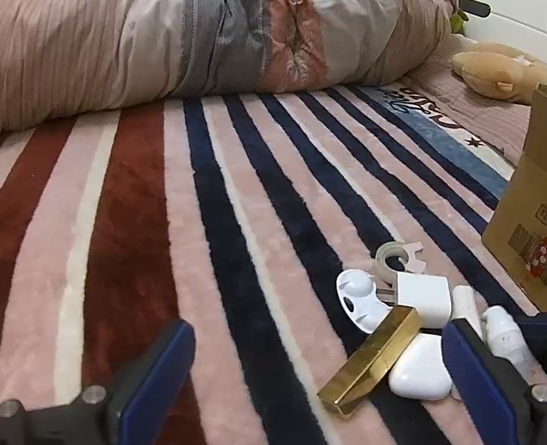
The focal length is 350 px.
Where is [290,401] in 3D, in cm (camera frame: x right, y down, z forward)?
(0.8, 10.8, 18.9)

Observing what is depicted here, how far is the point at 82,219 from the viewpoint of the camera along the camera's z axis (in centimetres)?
30.4

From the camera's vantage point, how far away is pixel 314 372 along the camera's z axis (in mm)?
206

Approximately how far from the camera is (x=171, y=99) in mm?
565

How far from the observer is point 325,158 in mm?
435

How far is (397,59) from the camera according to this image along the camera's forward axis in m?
0.647

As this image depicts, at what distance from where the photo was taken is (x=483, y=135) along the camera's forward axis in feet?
1.732

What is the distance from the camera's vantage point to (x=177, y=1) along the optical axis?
0.443 m

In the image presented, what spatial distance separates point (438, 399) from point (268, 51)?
0.557 m

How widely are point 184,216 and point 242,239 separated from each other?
6.4 cm

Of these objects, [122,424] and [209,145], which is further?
[209,145]

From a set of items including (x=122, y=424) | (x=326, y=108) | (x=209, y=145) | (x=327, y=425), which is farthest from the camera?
(x=326, y=108)

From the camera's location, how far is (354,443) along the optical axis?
0.168m

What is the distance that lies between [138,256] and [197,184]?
4.67 inches

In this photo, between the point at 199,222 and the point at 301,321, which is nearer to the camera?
the point at 301,321

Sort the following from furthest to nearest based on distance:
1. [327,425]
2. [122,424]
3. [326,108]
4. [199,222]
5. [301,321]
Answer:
[326,108] → [199,222] → [301,321] → [327,425] → [122,424]

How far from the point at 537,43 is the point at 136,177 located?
42.36 inches

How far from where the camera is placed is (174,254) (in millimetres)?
281

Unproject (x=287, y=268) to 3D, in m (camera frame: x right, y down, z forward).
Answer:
(0.011, 0.037, 0.279)

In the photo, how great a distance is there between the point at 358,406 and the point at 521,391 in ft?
0.476

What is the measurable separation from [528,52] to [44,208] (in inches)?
46.30

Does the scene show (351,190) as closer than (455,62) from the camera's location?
Yes

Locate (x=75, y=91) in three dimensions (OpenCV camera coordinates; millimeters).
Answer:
(-307, -196, 438)
